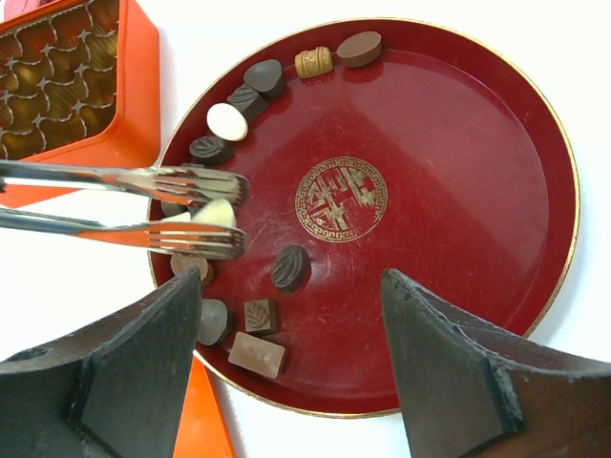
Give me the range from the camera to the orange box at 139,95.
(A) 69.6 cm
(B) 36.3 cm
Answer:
B
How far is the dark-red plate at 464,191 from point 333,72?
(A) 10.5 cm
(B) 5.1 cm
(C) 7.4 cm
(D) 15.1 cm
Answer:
D
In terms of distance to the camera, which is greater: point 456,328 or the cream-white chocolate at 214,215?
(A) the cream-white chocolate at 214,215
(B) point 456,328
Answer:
A
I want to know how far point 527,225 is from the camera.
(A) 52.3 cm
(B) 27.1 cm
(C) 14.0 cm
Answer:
B
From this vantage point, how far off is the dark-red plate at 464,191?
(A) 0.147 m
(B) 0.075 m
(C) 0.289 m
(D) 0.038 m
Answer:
C
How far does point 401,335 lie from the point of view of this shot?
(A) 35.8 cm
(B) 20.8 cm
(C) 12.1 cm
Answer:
C
